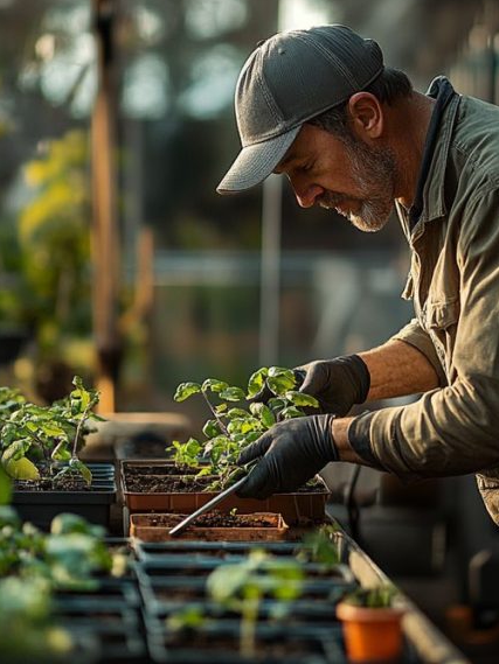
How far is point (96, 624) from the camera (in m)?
1.85
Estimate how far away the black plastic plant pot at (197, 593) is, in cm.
204.1
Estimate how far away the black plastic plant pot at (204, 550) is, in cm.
233.0
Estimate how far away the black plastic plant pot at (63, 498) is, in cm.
251.8
